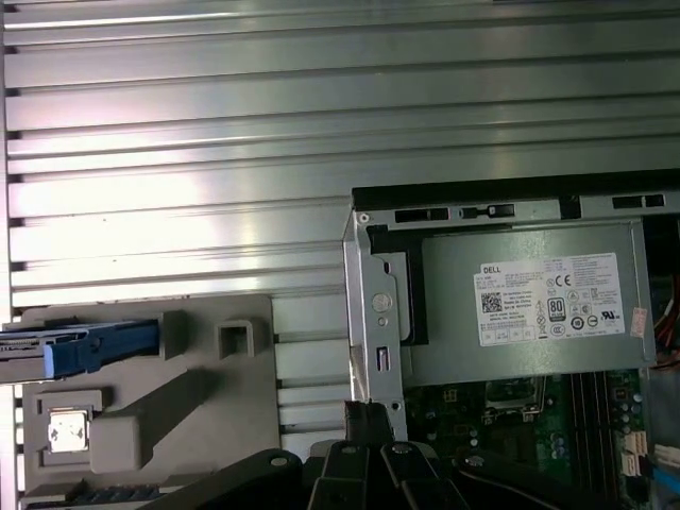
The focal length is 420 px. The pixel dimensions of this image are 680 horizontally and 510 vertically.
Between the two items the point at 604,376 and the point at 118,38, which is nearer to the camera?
the point at 604,376

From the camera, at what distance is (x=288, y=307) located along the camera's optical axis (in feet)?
1.22

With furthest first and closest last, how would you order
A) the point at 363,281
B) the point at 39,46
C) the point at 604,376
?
the point at 39,46 → the point at 604,376 → the point at 363,281

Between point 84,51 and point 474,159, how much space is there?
0.37m

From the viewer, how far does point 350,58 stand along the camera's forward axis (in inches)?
15.17

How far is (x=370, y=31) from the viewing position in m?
0.39

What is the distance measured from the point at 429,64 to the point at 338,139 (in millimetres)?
111

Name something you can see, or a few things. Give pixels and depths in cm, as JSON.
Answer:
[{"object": "open computer case", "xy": [372, 318], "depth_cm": 20.1}, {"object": "grey holder block", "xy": [213, 404], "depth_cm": 36.1}, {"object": "disk", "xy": [85, 349], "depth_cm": 22.9}, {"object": "power supply", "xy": [532, 309], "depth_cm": 21.8}]

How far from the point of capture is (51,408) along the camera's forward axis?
346mm

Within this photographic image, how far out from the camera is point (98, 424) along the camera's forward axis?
0.732 feet

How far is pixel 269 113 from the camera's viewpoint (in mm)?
381

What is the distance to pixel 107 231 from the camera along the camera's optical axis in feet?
1.22

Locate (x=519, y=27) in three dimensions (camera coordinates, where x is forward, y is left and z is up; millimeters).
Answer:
(390, -168, 219)

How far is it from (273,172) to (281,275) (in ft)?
0.30

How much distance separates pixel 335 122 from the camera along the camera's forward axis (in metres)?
0.38

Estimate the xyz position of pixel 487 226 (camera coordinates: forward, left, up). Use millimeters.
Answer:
(213, -75, 17)

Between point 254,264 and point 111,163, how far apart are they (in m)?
0.16

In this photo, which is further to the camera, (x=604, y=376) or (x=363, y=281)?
(x=604, y=376)
